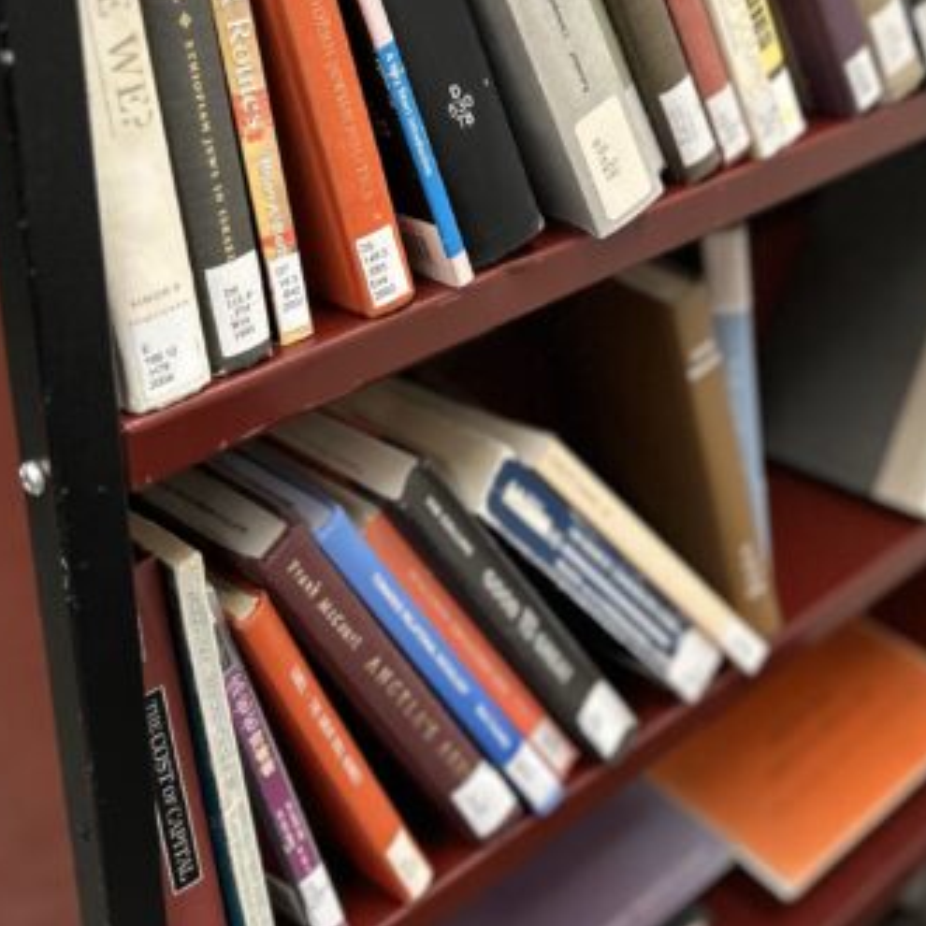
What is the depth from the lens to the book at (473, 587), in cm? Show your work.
Edge pixels: (310, 413), (631, 736)
Actual size across the line of sight ≈ 25.0 cm
Apparent size = √((631 - 310)² + (736 - 413)²) = 455 px
Focal length ≈ 1510 px
Distance from the camera = focal length × actual size / apparent size = 1510 × 25.0 / 455 = 83.0 cm
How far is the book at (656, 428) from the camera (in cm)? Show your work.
Edge pixels: (670, 267), (758, 631)
Actual size across the line of sight ≈ 24.6 cm
Apparent size = √((758 - 670)² + (631 - 267)²) = 374 px
Distance from the camera = focal length × actual size / apparent size = 1510 × 24.6 / 374 = 99.3 cm
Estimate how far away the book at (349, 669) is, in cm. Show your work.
Edge pixels: (177, 473), (515, 819)
Actual size across the line of sight ≈ 24.4 cm
Apparent size = √((515 - 177)² + (819 - 473)²) = 484 px
Distance from the camera = focal length × actual size / apparent size = 1510 × 24.4 / 484 = 76.1 cm
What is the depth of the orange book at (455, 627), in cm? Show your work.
Edge pixels: (360, 510), (573, 771)
Actual size across the line of sight ≈ 18.5 cm
Apparent size = √((573 - 360)² + (771 - 510)²) = 337 px
Distance from the camera = focal length × actual size / apparent size = 1510 × 18.5 / 337 = 82.9 cm
